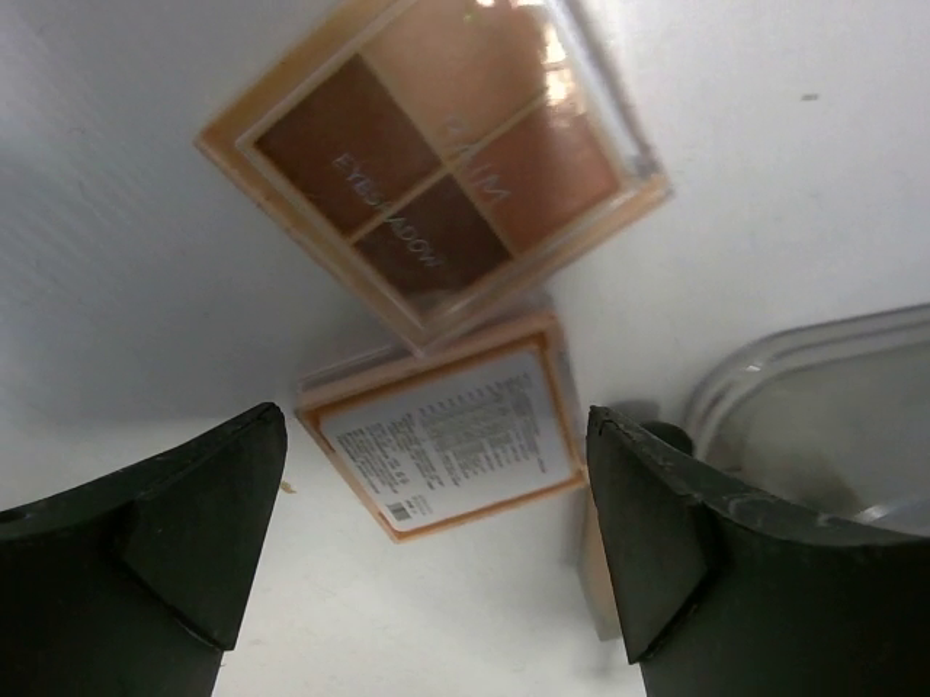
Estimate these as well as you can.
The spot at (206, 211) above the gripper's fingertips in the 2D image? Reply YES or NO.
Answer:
YES.
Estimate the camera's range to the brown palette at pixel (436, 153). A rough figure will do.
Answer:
About 11 cm.
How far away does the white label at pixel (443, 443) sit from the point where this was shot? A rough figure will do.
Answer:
About 16 cm.
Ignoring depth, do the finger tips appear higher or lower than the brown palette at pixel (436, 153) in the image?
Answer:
Lower.
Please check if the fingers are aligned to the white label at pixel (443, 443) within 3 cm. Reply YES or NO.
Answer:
YES.
